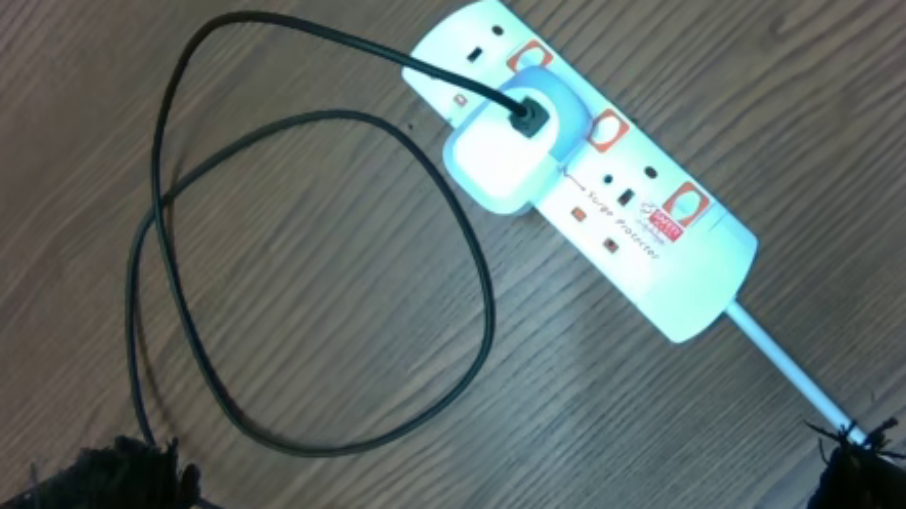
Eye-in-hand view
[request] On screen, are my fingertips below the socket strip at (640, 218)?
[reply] Yes.
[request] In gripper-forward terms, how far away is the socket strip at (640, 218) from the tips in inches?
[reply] 9.1 inches.
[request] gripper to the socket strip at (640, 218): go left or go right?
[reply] Right.
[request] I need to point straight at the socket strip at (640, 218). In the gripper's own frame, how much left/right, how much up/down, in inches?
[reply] 2.6 inches right, 2.3 inches down.
